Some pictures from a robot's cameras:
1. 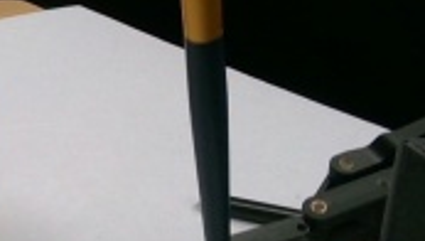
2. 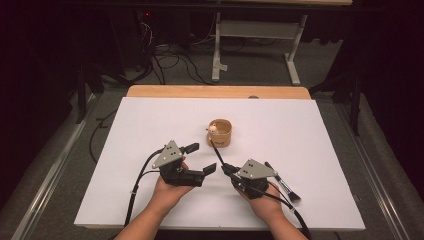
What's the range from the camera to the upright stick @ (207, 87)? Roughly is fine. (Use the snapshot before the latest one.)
about 107 millimetres
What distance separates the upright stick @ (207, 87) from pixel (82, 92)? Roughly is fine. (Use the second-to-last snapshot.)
about 331 millimetres
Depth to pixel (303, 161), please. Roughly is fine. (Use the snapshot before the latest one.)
about 419 millimetres
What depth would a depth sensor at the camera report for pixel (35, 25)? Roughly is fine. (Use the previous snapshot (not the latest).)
about 521 millimetres
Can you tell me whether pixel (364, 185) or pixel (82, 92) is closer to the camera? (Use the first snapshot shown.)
pixel (364, 185)
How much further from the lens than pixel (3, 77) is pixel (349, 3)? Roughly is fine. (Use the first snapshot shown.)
about 757 millimetres
